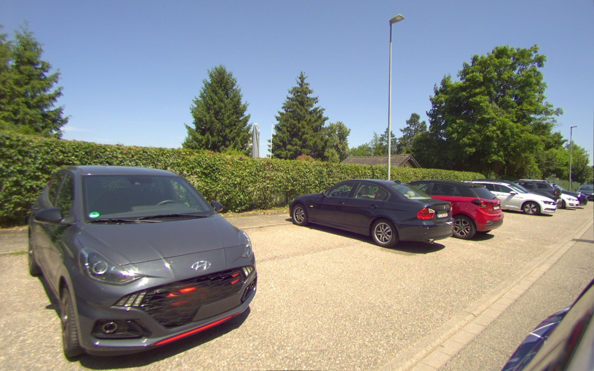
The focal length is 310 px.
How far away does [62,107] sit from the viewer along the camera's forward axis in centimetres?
2078

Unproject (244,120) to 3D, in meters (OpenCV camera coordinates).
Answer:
(-5.20, -6.35, 32.68)

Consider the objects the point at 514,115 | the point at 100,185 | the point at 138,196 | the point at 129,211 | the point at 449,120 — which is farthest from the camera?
the point at 449,120

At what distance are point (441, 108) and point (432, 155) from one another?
17.2 feet

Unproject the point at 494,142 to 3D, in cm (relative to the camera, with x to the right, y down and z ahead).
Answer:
(1841, -346, 2810)

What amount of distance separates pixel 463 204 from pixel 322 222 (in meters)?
3.78

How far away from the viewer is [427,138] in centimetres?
3791

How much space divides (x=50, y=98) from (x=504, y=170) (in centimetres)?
4109

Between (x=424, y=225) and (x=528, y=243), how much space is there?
3832 millimetres

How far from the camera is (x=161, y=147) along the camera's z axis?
347 inches

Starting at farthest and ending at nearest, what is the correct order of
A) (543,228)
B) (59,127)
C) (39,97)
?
1. (59,127)
2. (39,97)
3. (543,228)

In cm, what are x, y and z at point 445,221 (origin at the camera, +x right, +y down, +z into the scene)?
(328, 81, 659)

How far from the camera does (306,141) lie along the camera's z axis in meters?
29.9

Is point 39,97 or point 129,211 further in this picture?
point 39,97

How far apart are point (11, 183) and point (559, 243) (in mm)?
13002

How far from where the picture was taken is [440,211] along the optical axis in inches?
255

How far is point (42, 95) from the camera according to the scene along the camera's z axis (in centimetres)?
1899

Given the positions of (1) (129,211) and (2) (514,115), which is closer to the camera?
(1) (129,211)

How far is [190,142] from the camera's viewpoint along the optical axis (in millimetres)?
31171

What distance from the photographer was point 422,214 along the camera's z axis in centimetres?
610

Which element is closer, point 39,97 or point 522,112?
point 39,97

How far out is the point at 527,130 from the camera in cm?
2681

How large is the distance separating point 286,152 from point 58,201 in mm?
25875
